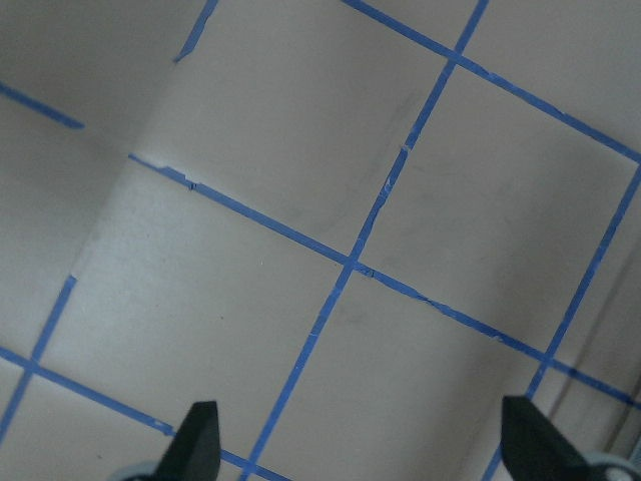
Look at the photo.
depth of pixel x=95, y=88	466mm
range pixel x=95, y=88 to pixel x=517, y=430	484mm
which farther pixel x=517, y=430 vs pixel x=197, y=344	pixel x=197, y=344
